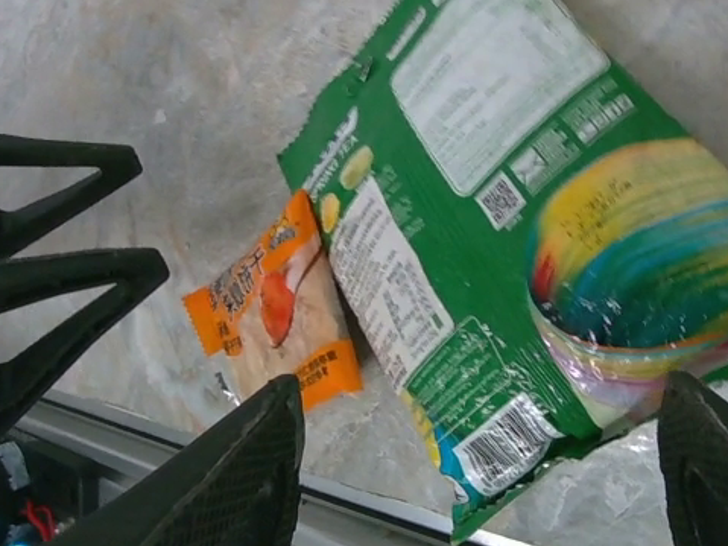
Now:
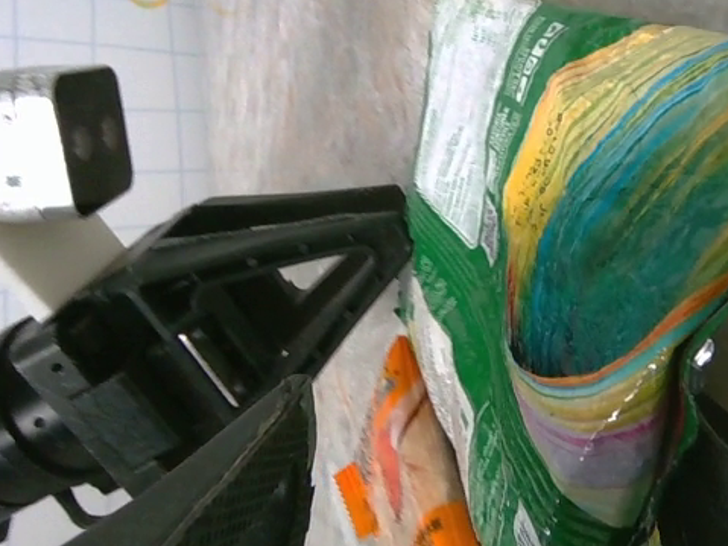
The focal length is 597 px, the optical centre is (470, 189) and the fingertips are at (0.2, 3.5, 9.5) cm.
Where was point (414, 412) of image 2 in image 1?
[312, 261]
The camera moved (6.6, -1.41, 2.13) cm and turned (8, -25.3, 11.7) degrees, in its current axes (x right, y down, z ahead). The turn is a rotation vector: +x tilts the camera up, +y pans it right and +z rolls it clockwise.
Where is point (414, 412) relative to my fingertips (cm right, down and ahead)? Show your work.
In image 1: (312, 261)
Lens distortion: small
Without the rotation = (312, 261) rotated by (-8, 25.3, -11.7) degrees = (606, 351)
Shift in x = 606 - 414 = 192 px
Pixels from centre = 606 - 470 = 136 px
Depth = (focal length * move right - pixels from centre * move ahead) / shift = (597 * 6.6 - 136 * 2.13) / 192 = (3940.2 - 289.68) / 192 = 3650.52 / 192 = 19.0 cm
Right of the camera = (x - centre x) * depth / focal length = (414 - 470) * 19.0 / 597 = -1.8 cm
Down from the camera = (y - centre y) * depth / focal length = (412 - 189) * 19.0 / 597 = 7.1 cm
From the fingertips = (right, down, depth) - fingertips = (-1.8, 7.1, 19.0) - (0.2, 3.5, 9.5) = (-2.0, 3.6, 9.5) cm
Between the fingers? no
